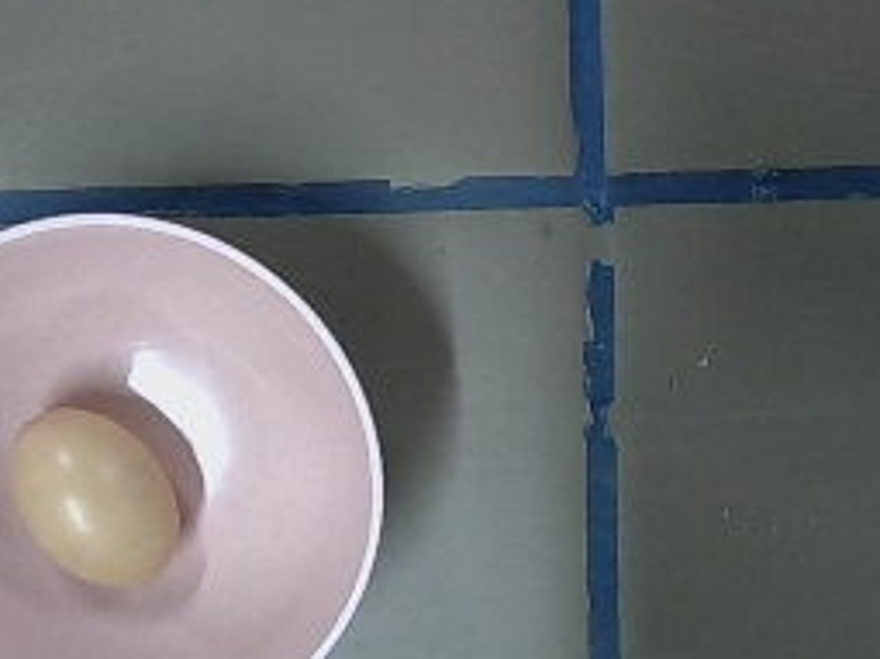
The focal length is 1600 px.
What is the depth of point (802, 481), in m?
0.50
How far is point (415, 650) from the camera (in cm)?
51.2
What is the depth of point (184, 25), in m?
0.49
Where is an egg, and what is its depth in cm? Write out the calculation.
Location: (94, 491)
Edges: (24, 427), (160, 564)
Apparent size = sqrt((160 - 24)**2 + (564 - 427)**2) = 193 px
True size ~ 5.8 cm
Distance = focal length * true size / apparent size = 1600 * 5.8 / 193 = 48.1 cm
